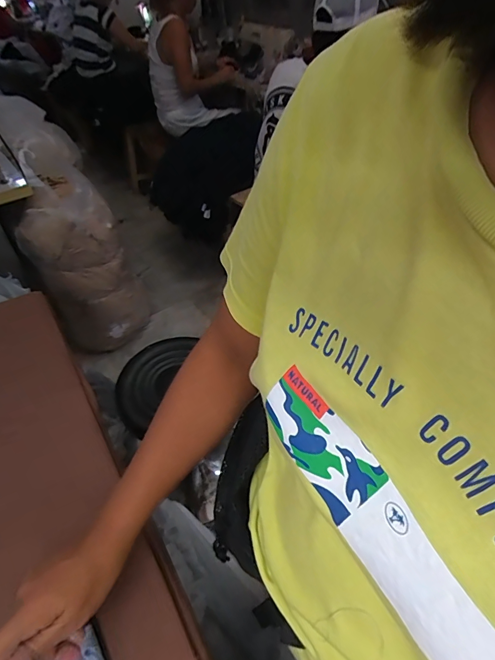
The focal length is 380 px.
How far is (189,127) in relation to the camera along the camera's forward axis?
2.041 meters

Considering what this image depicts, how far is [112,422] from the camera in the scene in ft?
3.782

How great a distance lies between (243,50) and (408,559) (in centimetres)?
265.8

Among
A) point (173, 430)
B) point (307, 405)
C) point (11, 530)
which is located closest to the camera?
point (307, 405)

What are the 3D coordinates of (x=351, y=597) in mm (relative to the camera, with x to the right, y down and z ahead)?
(63, 161, 230)

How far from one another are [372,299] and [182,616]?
1.191ft

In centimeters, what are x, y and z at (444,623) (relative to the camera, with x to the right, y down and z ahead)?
(7.3, 10.9, 14.2)

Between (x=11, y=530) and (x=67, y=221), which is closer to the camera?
(x=11, y=530)

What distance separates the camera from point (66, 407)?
54.8cm

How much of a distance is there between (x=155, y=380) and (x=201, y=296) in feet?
3.411

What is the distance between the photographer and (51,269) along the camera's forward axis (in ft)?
4.428

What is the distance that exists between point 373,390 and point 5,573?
1.644 feet

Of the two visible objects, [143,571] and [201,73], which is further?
[201,73]

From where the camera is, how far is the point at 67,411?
546 millimetres

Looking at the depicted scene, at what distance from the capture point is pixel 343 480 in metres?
0.193

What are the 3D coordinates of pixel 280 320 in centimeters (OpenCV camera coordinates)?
(2.1, -0.6, 23.9)

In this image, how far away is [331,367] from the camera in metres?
0.202

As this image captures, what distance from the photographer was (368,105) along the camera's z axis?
18.6cm

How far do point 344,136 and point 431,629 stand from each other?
0.714 feet

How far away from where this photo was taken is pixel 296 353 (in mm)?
221

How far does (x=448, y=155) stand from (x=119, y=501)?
36.2 cm

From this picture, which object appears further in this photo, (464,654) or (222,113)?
(222,113)

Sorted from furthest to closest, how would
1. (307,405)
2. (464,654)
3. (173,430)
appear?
(173,430), (307,405), (464,654)
